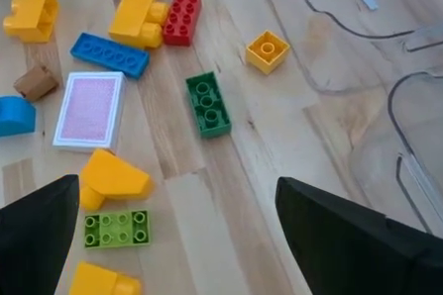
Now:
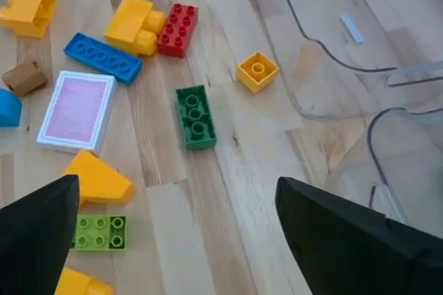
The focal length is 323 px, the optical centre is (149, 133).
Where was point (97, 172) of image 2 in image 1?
[114, 169]
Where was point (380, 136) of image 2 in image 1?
[402, 104]
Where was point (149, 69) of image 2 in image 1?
[157, 61]
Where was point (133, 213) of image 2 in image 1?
[154, 206]
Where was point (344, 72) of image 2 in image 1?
[359, 42]
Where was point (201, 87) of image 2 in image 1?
[211, 74]
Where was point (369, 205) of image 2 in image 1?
[397, 177]
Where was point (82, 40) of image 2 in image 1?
[88, 39]
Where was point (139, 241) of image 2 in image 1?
[162, 233]
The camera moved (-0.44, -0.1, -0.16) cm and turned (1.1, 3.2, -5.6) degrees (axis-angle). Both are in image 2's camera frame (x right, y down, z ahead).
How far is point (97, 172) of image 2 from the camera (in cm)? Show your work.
Same point in image 1: (114, 169)
Lens distortion: small
With the camera's turn undone = (114, 169) rotated by (-1.1, -3.2, 5.6) degrees = (92, 171)
Shift in x = 92 - 97 = -5 px, too small to triangulate
Depth by eye ≈ 30.8 cm
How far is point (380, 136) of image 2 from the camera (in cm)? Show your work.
Same point in image 1: (402, 104)
Lens distortion: small
With the camera's turn undone = (402, 104) rotated by (-1.1, -3.2, 5.6) degrees = (375, 134)
Shift in x = 375 - 380 = -5 px, too small to triangulate
Depth by eye ≈ 32.4 cm
